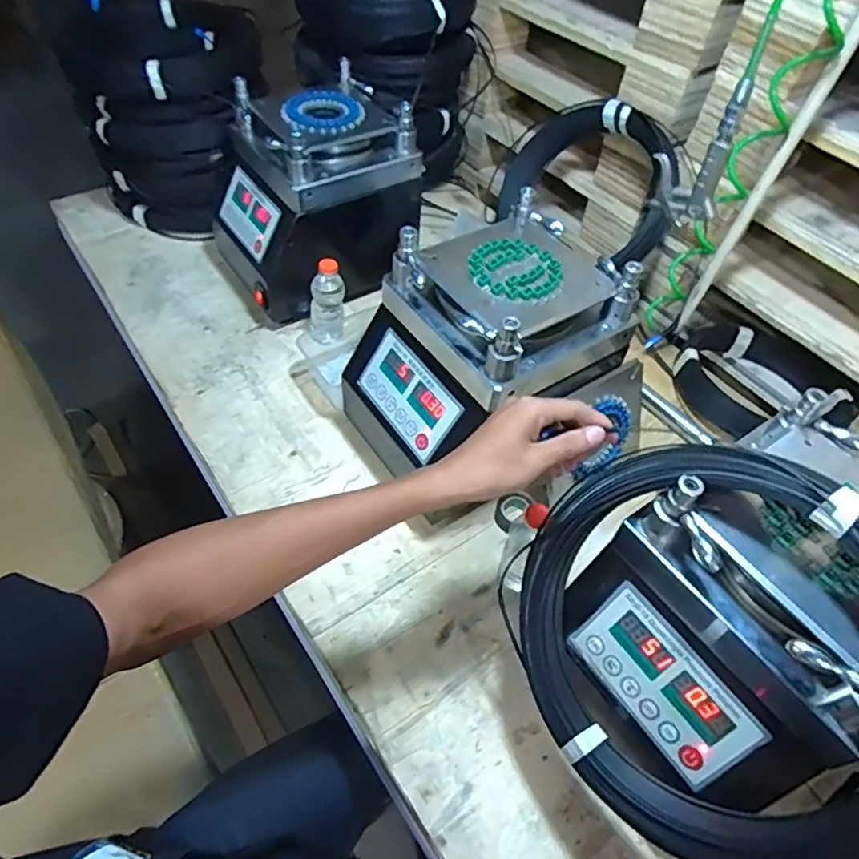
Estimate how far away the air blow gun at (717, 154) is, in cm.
70.7
